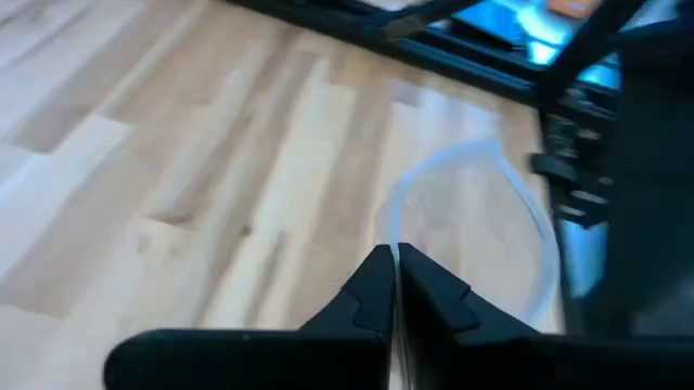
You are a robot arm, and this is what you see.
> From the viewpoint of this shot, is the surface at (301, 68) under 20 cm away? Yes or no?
No
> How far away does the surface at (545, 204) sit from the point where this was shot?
The camera is 37.3 cm from the surface at (545, 204).
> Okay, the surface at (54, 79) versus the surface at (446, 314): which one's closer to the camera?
The nearer one is the surface at (446, 314).
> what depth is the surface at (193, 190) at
The surface at (193, 190) sits about 29.4 cm away.
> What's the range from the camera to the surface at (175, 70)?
Depth: 36.1 cm.
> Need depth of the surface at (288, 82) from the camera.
I'd estimate 38.8 cm.
